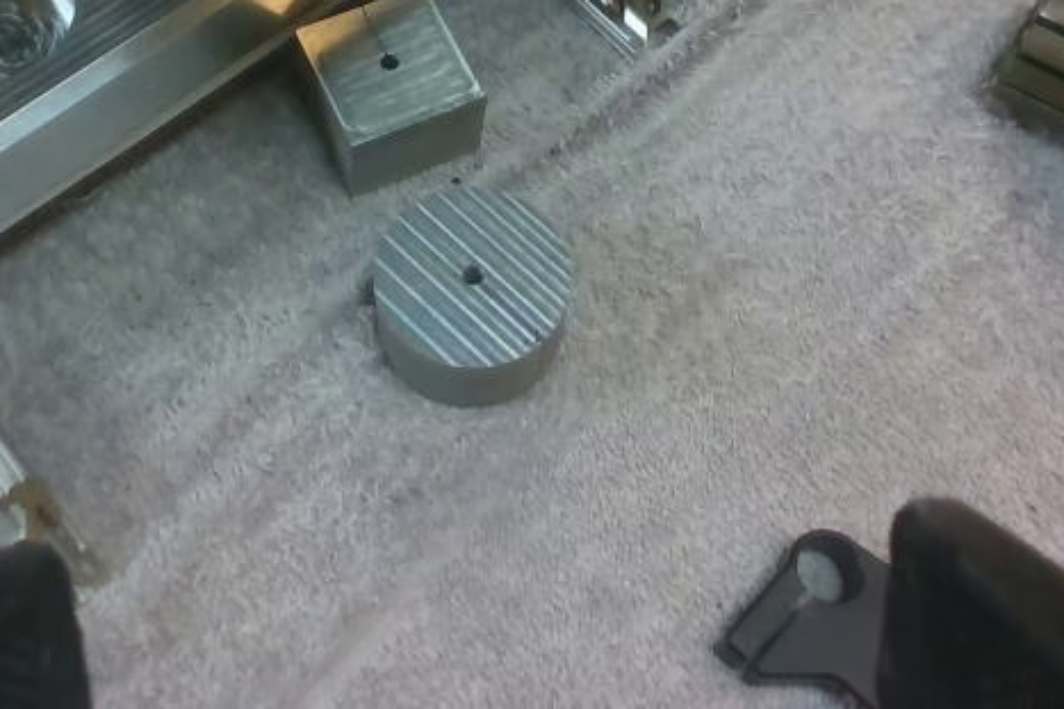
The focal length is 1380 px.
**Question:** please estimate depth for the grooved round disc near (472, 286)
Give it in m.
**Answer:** Roughly 0.340 m.

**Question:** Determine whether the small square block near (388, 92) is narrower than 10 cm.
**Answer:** yes

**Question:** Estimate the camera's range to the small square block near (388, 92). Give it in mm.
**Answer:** Approximately 364 mm.

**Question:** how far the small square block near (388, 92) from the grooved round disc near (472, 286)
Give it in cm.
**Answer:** 5.9 cm or so.

